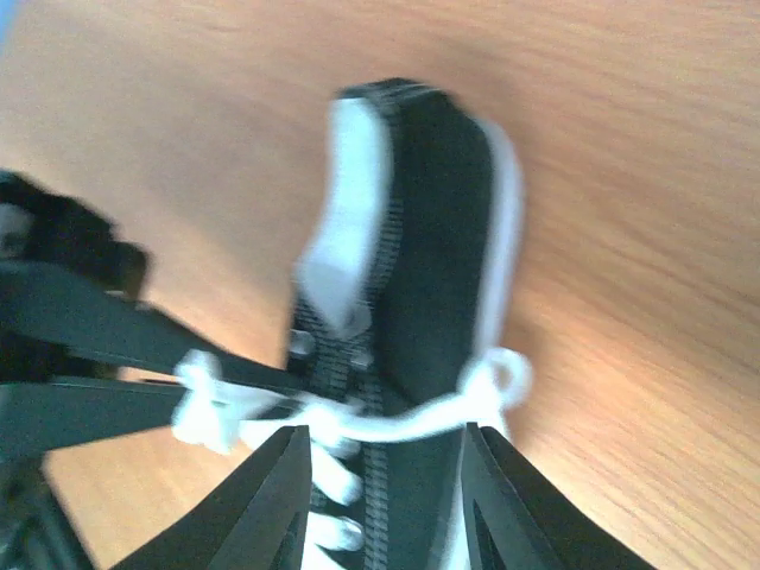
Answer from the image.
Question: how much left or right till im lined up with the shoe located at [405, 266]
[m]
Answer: 0.007 metres to the right

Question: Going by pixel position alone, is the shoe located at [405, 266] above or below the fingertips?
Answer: above

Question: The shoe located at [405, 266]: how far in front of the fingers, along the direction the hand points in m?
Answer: about 0.086 metres

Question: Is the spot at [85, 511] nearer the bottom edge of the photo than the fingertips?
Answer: yes

